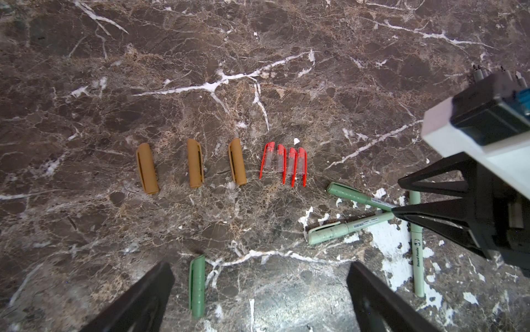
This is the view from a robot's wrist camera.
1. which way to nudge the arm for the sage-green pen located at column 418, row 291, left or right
For the sage-green pen located at column 418, row 291, it's right.
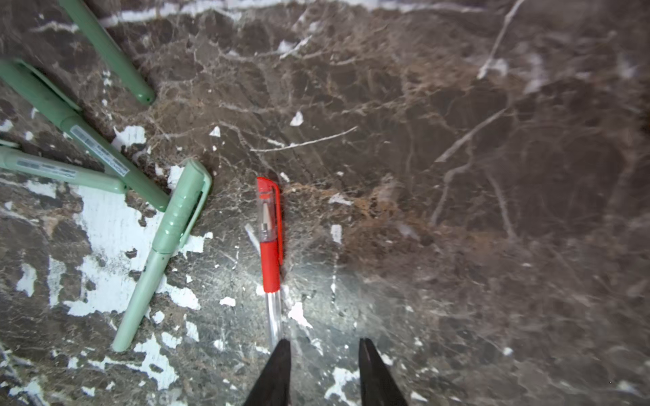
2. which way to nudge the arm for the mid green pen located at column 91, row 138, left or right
For the mid green pen located at column 91, row 138, it's left.
